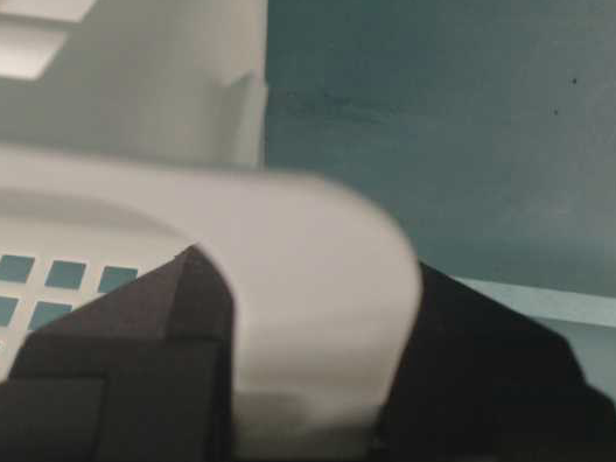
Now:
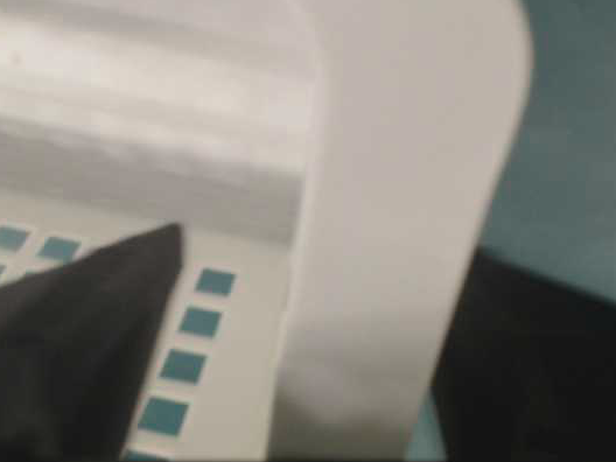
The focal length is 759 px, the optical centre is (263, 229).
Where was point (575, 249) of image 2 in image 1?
[491, 218]
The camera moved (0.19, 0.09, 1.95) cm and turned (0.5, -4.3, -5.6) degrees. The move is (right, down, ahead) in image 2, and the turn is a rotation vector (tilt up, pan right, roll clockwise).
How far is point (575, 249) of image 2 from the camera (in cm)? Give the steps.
Match in image 1: (491, 218)
Lens distortion: small
Without the rotation = (491, 218) rotated by (-0.5, 4.3, 5.6) degrees = (554, 250)
Parallax in x = 554 - 575 = -21 px
Pixels from centre = 554 - 263 = 291 px
Depth = (focal length * move right - pixels from centre * move ahead) / parallax = (759 * 0.19 - 291 * 1.95) / (-21) = (144.21 - 567.45) / (-21) = -423.24 / (-21) = 20.2 cm
